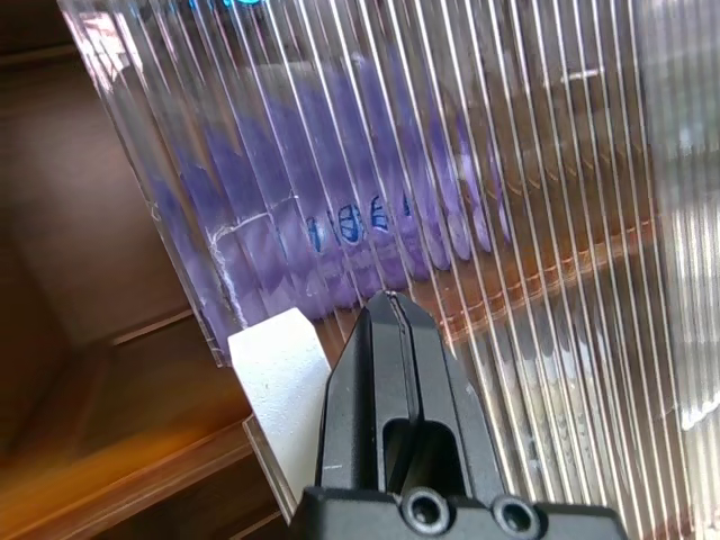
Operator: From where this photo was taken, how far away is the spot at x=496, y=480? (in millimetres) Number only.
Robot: 67
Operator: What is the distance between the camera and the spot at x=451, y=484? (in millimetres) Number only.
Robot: 68
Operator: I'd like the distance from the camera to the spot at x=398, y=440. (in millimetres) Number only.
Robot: 70
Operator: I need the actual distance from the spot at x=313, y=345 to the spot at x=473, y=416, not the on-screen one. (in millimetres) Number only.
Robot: 32
